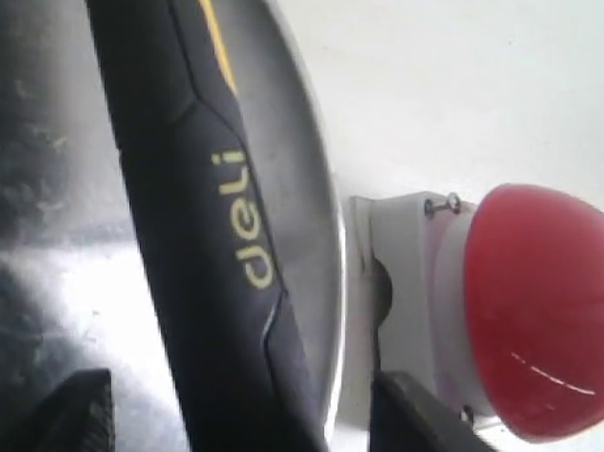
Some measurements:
**What planar nudge makes the fingers point straight at the hammer?
A: 0.005 m left and 0.038 m down
B: 0.005 m left and 0.038 m up**
B

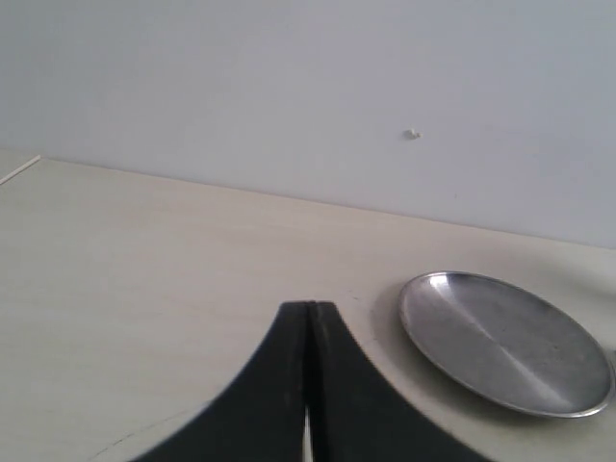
**What planar nudge makes the fingers point straight at the plate at (500, 341)?
A: 0.192 m right and 0.218 m up
B: 0.192 m left and 0.218 m up
C: 0.192 m right and 0.218 m down
D: 0.192 m left and 0.218 m down**
C

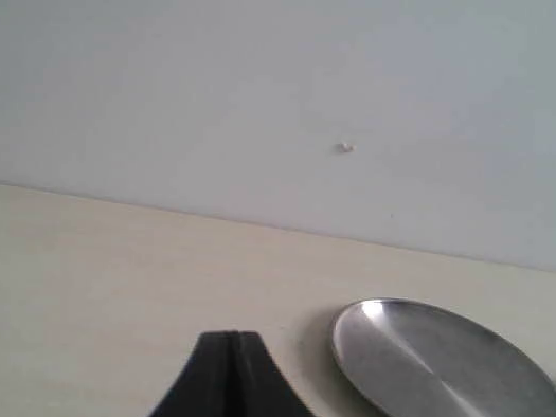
**What planar nudge makes the fingers point straight at the plate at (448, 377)?
A: 0.197 m right and 0.219 m up
B: 0.197 m right and 0.219 m down
C: 0.197 m left and 0.219 m up
D: 0.197 m left and 0.219 m down**
B

